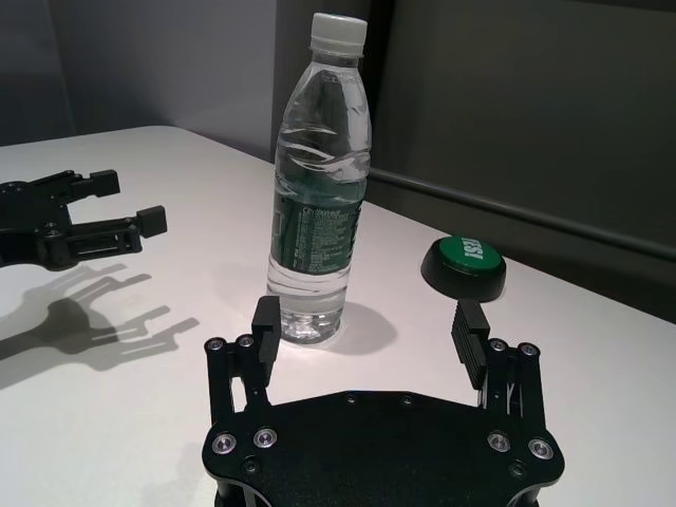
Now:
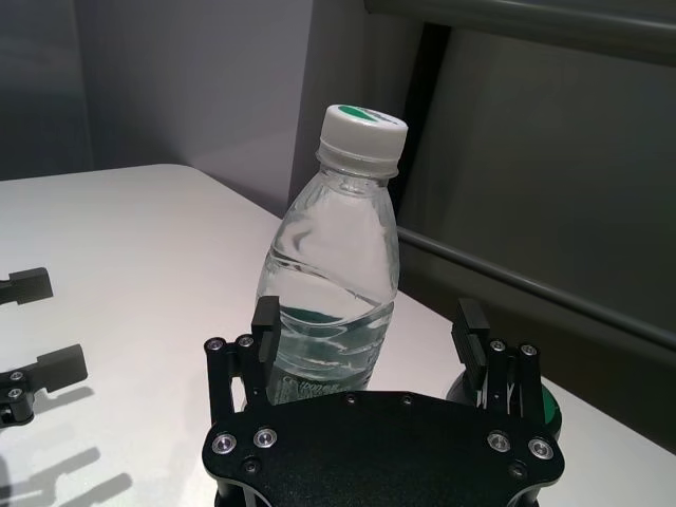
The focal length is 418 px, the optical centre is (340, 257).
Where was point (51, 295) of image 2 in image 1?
[118, 191]
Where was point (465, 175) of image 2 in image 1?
[423, 116]
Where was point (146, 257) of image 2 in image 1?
[159, 194]
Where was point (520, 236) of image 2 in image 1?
[476, 164]
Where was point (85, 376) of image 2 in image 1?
[161, 232]
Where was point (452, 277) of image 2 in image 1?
[421, 210]
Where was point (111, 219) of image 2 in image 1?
[120, 170]
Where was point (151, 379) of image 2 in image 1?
[190, 269]
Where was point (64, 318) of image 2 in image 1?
hidden
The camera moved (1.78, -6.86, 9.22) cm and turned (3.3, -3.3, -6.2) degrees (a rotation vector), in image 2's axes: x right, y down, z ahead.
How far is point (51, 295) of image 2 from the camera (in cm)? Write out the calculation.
In image 1: (118, 191)
Lens distortion: small
With the camera's turn undone = (118, 191) rotated by (-3.3, 3.3, 6.2) degrees = (156, 196)
Disparity in x = 156 - 51 = 105 px
Pixels from centre = 156 - 340 = -184 px
Depth = (focal length * move right - pixels from centre * move ahead) / disparity = (418 * 1.78 - (-184) * 9.22) / 105 = (744.04 - (-1696.48)) / 105 = 2440.52 / 105 = 23.2 cm
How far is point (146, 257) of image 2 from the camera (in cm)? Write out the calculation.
In image 1: (159, 194)
Lens distortion: small
With the camera's turn undone = (159, 194) rotated by (-3.3, 3.3, 6.2) degrees = (194, 202)
Disparity in y = 202 - 257 = -55 px
Pixels from centre = 202 - 257 = -55 px
Depth = (focal length * move down - pixels from centre * move ahead) / disparity = (418 * (-6.86) - (-55) * 9.22) / (-55) = (-2867.48 - (-507.1)) / (-55) = -2360.38 / (-55) = 42.9 cm
